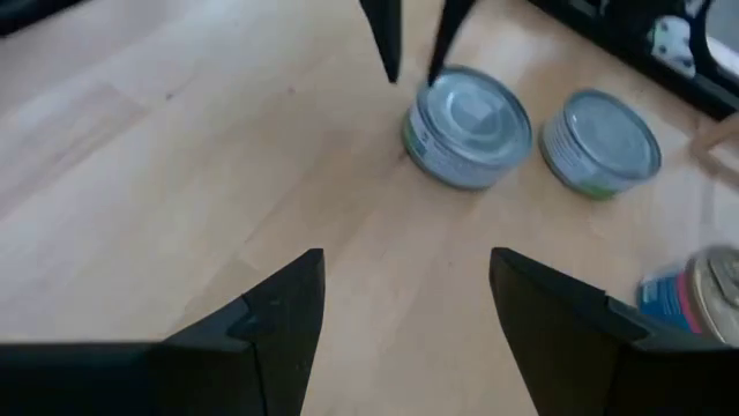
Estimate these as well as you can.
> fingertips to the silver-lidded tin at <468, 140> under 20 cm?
Yes.
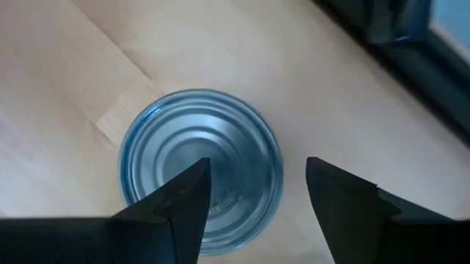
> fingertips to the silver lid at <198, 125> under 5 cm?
Yes.
